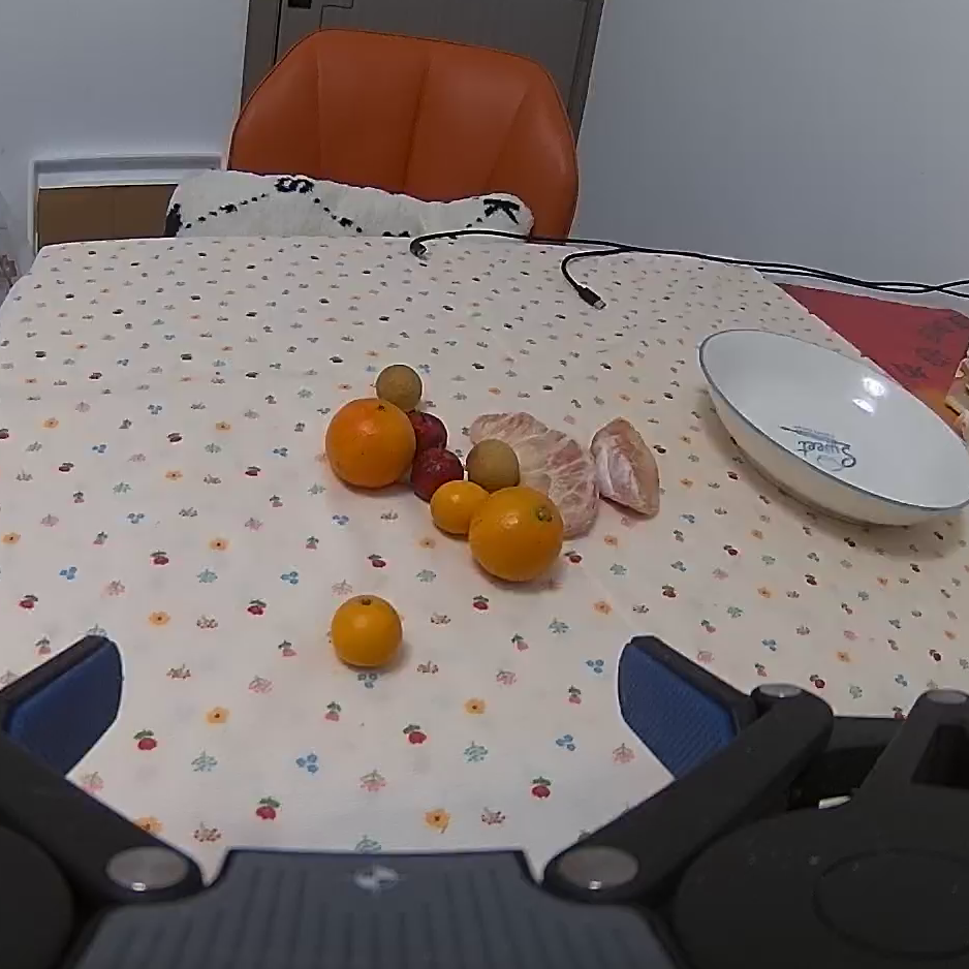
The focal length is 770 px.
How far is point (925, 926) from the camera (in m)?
0.042
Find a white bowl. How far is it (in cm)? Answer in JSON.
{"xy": [814, 417], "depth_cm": 47.0}
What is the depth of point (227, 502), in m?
0.336
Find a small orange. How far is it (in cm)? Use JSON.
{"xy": [516, 534], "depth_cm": 30.0}
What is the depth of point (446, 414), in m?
0.420
